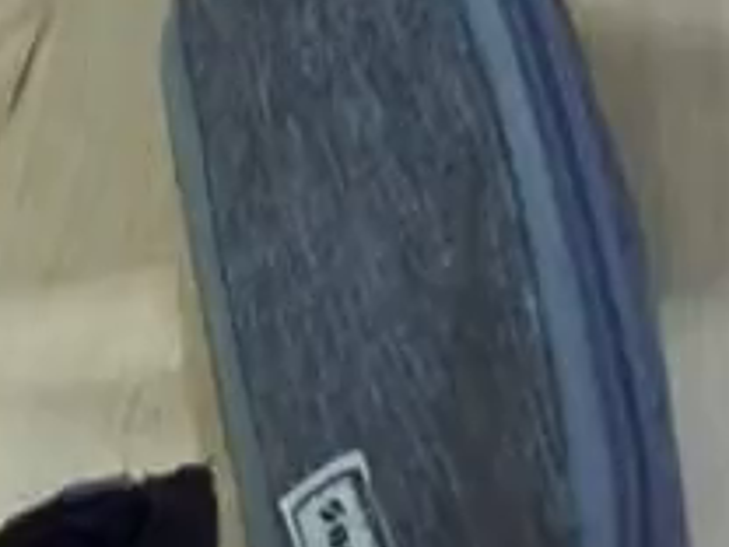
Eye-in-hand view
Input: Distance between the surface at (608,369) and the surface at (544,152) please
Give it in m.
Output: 0.035 m
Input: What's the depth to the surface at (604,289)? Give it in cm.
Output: 18.5 cm
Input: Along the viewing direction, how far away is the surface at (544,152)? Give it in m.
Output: 0.193 m
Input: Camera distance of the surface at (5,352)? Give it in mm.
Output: 284 mm
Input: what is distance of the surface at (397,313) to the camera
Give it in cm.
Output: 21.0 cm
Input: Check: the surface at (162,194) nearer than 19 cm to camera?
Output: No
